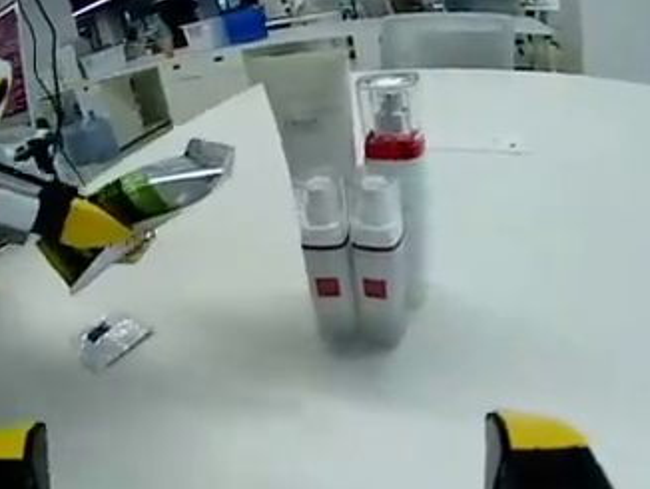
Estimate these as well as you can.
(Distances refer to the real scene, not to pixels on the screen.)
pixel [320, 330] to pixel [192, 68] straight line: 298.3cm.
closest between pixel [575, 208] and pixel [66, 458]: Pixel [66, 458].
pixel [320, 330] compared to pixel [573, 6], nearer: Pixel [320, 330].
